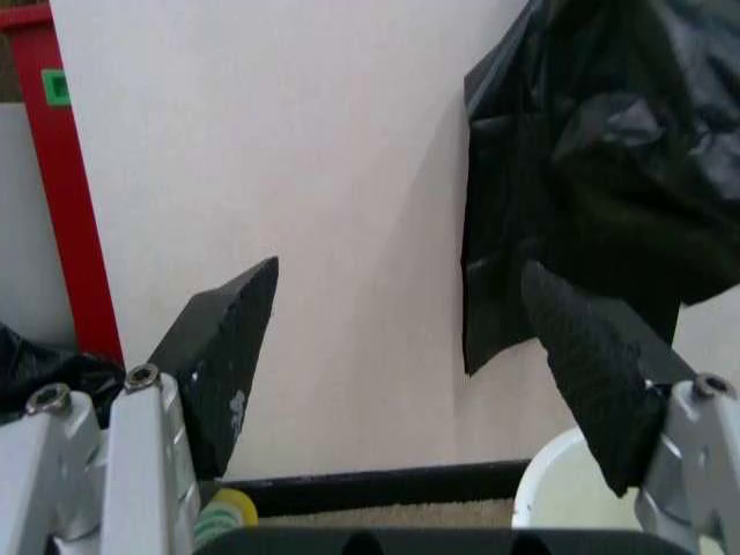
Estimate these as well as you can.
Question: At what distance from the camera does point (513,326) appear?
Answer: 51.4 centimetres

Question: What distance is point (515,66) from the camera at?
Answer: 41.2 centimetres

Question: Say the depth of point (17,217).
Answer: 65.2 centimetres

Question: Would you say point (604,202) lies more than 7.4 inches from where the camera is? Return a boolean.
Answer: True

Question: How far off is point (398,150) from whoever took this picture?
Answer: 47.9 centimetres

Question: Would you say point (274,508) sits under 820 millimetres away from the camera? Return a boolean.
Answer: True

